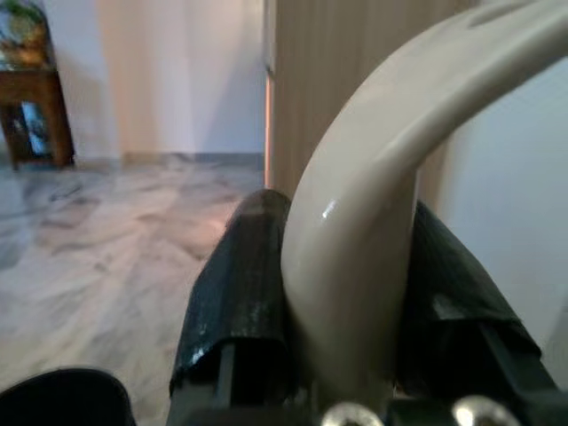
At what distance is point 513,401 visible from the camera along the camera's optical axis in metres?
0.07

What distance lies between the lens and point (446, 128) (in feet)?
0.26

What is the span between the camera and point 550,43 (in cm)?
6.9

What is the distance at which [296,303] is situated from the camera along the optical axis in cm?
6.4

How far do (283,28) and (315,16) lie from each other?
0.08m

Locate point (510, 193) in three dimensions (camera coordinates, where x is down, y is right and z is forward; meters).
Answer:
(-0.035, 0.533, 0.843)

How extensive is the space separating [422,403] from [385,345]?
0.02 m

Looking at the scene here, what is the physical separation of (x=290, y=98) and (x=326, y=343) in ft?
2.94

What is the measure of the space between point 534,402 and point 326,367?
1.55 inches

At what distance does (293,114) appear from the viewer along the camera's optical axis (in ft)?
3.03

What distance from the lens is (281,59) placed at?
2.851 feet

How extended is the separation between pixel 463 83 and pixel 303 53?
0.87 metres

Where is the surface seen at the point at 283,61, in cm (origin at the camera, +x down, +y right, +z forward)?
(-35.9, -0.3, 88.1)

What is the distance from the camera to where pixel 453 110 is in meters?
0.08

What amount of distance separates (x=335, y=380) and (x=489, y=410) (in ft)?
0.11

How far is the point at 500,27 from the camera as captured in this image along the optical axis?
0.248 feet

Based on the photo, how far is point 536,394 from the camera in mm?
68

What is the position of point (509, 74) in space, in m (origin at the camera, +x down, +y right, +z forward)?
(-0.027, 0.045, 0.072)
